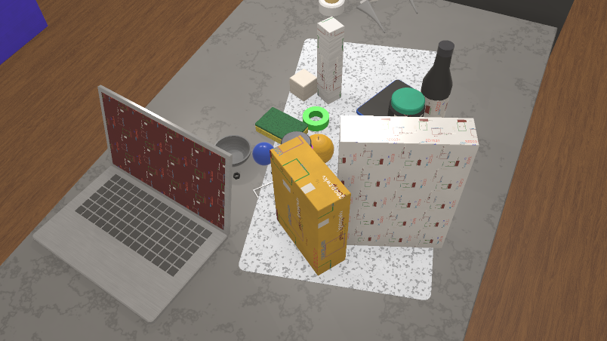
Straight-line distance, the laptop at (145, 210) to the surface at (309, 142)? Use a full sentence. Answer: The laptop at (145, 210) and the surface at (309, 142) sit about 0.36 meters from each other.
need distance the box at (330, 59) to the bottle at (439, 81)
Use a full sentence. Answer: The vector from the box at (330, 59) to the bottle at (439, 81) has a length of 0.24 meters.
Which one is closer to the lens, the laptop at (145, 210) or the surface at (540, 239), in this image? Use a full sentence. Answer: For the laptop at (145, 210) versus the surface at (540, 239), closer to the camera is the laptop at (145, 210).
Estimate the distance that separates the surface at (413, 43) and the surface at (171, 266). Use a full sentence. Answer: The distance separating the surface at (413, 43) and the surface at (171, 266) is roughly 0.83 meters.
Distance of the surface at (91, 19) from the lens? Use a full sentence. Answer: Along the camera's viewing axis, the surface at (91, 19) is 2.48 meters out.
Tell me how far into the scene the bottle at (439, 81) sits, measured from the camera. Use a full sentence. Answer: The z-distance from the camera to the bottle at (439, 81) is 1.05 meters.
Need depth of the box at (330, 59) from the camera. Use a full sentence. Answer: The box at (330, 59) appears at a camera distance of 1.14 meters.
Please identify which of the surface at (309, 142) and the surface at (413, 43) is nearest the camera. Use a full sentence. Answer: Of the surface at (309, 142) and the surface at (413, 43), nearest the camera position is the surface at (309, 142).
